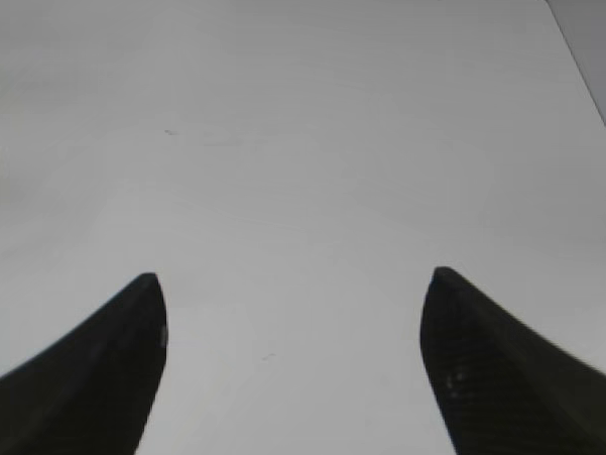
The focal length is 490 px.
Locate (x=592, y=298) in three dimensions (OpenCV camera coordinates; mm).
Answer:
(205, 50, 355)

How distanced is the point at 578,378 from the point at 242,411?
0.256 metres

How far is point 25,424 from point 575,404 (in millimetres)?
73

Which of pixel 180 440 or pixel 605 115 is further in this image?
pixel 605 115

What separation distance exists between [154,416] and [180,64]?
34.2cm

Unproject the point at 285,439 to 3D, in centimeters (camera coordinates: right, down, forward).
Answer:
(-1.0, 12.4, 29.6)

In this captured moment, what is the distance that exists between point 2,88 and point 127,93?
11.7cm

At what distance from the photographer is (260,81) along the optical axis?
0.485m

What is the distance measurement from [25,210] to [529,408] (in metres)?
0.400

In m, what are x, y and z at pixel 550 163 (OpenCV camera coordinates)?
(0.214, -0.055, 0.430)

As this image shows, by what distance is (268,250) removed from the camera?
1.217ft

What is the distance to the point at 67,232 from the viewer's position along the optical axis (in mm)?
375

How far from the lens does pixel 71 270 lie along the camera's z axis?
35.6cm

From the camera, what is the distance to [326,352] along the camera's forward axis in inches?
12.85

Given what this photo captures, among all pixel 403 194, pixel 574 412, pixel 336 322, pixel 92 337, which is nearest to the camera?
pixel 574 412

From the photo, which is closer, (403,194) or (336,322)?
(336,322)

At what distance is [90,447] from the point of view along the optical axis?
0.261ft

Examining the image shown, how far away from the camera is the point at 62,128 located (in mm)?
439

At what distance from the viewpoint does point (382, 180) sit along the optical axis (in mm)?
414

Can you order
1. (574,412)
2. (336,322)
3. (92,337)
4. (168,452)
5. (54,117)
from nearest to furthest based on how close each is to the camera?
(574,412)
(92,337)
(168,452)
(336,322)
(54,117)

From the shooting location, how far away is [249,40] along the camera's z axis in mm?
523

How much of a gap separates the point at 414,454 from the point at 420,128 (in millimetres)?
276
